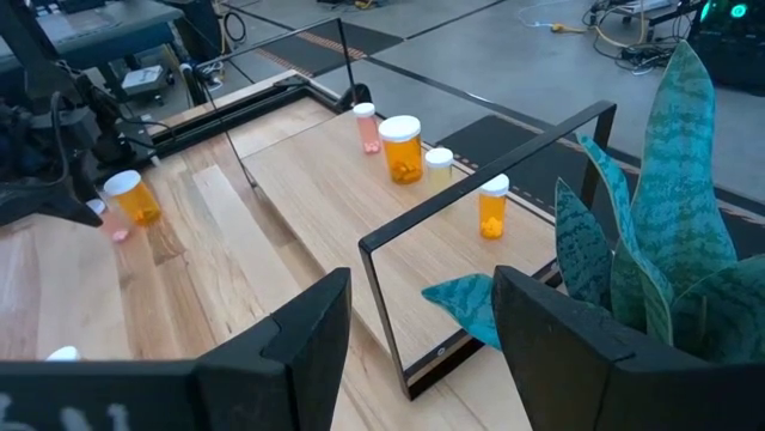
The distance from the gripper fingertips to the small orange bottle near (493, 199) is what?
Answer:
9.8 inches.
By how much, and which way, is the small pinkish bottle near (365, 108) off to the side of the gripper?
Answer:
1.5 inches to the left.
Please report the distance between the lens and the small pinkish bottle near (365, 108).
Answer:
19.0 inches.
